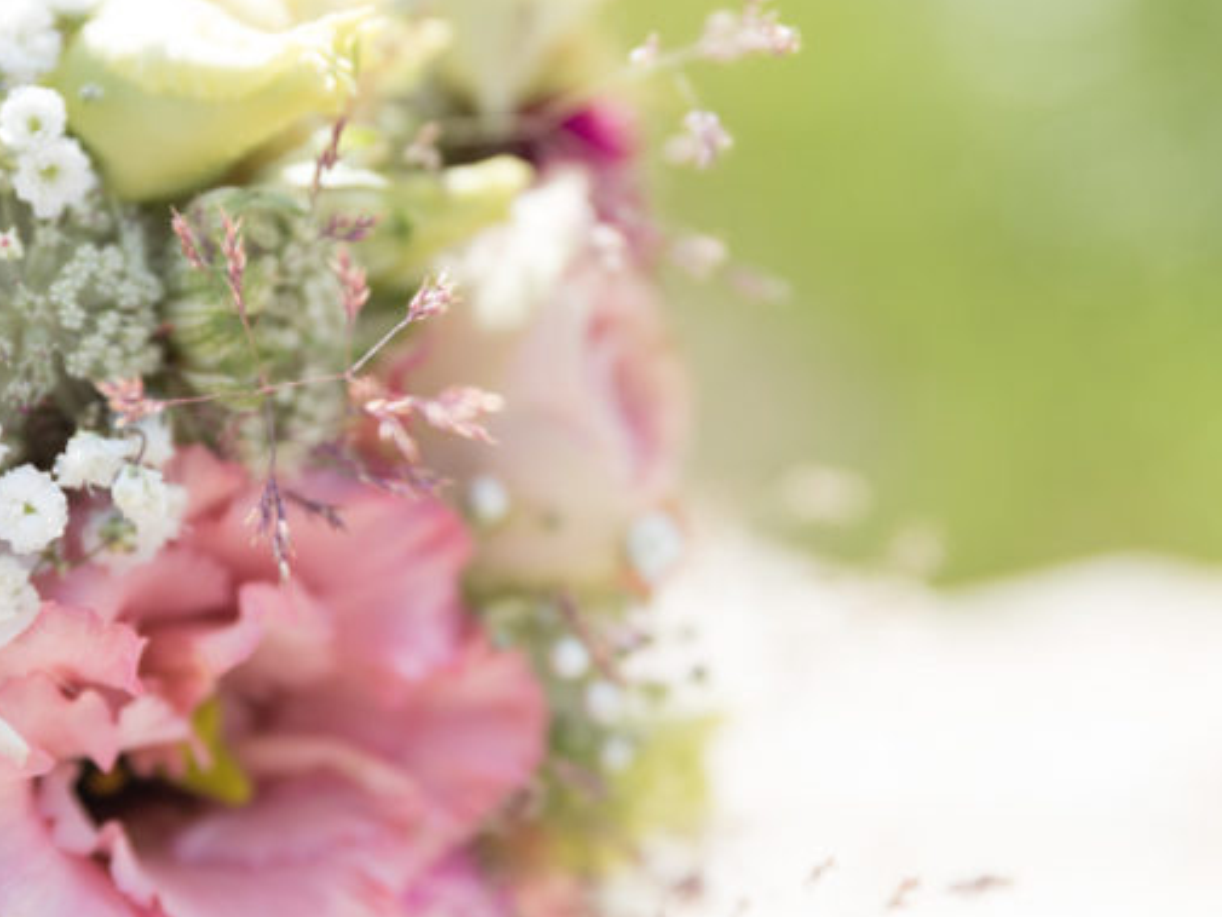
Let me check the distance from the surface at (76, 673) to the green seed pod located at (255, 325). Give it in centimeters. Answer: about 4.6 centimeters
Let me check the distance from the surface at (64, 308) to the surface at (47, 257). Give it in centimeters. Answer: about 0.9 centimeters
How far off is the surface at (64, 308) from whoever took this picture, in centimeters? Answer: about 42.9 centimeters
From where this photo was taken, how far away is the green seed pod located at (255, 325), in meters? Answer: about 0.443 meters
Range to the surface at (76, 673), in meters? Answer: about 0.429 meters
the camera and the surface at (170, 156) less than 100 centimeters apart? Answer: yes
